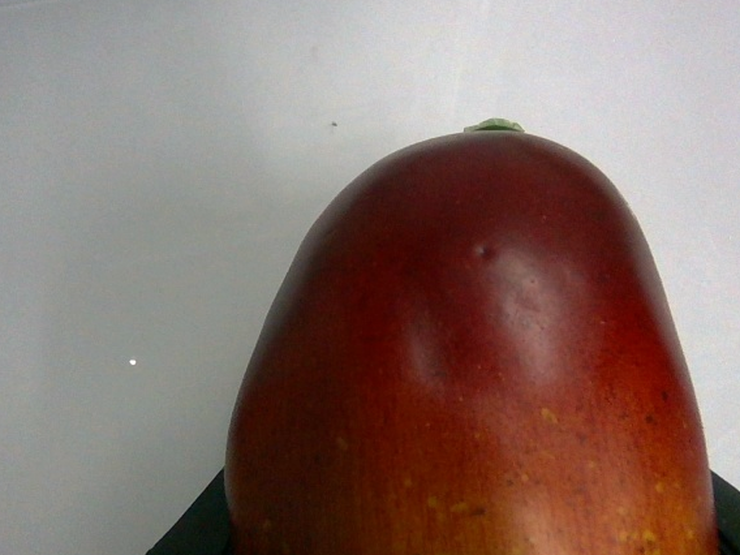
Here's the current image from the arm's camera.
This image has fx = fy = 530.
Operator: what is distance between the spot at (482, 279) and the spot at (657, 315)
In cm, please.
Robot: 2.5 cm
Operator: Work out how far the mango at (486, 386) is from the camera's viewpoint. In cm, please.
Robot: Estimated at 5.9 cm.
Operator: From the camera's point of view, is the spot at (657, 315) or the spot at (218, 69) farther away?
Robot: The spot at (218, 69).
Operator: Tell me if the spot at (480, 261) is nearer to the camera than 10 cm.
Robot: yes
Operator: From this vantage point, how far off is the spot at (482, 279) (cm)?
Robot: Its depth is about 6.4 cm.
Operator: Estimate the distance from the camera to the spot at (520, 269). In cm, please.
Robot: About 6.4 cm.
